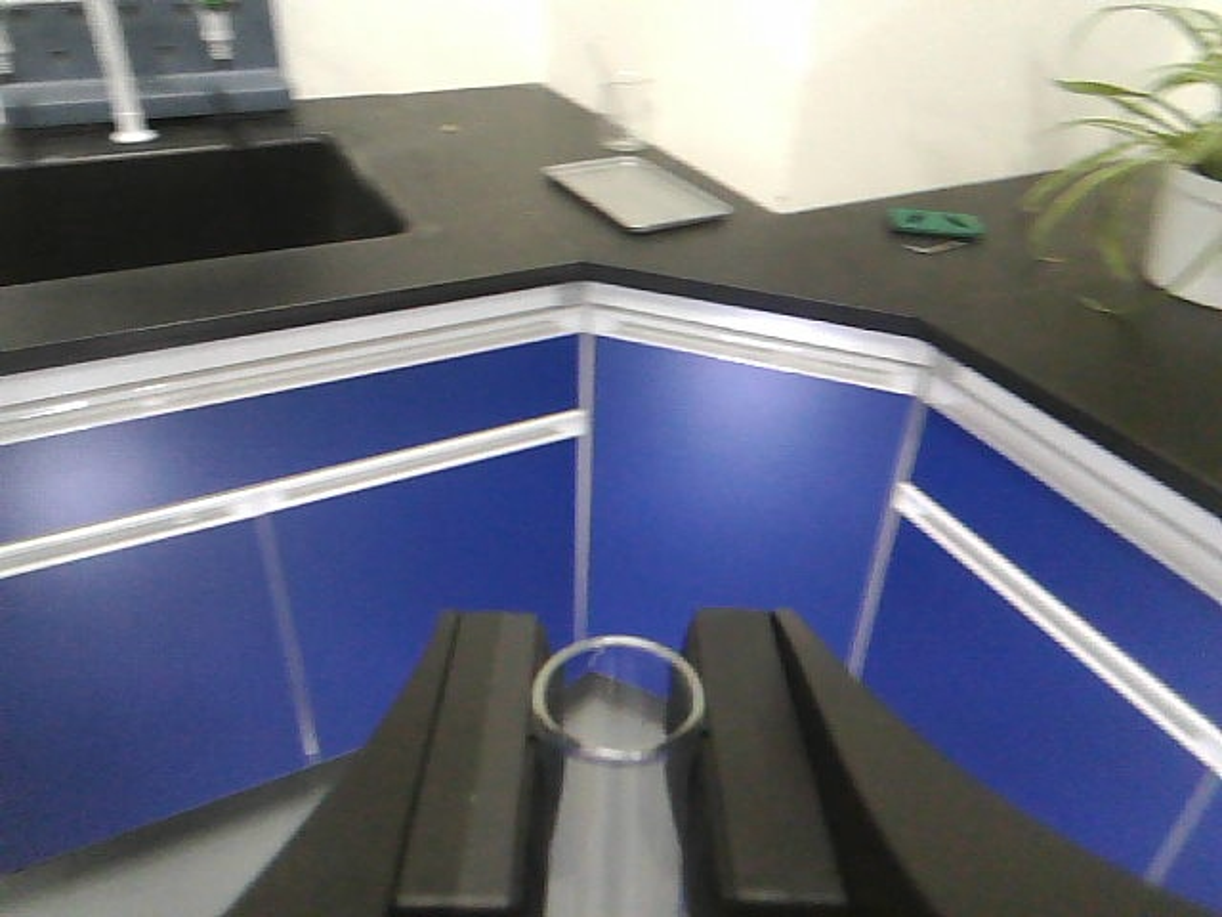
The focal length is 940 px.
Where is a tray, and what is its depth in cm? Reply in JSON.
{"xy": [646, 199], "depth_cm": 117.5}
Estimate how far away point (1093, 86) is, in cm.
97.5
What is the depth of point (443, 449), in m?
1.091
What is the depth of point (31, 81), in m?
1.309
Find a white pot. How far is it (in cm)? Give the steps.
Position in the image: (1186, 218)
Edge pixels: (1182, 169), (1182, 297)
Size in the image = 297 - 169 = 128 px
Physical size: about 13.2 cm
Distance from the camera = focal length * physical size / size in the image = 940 * 13.2 / 128 = 96.9 cm
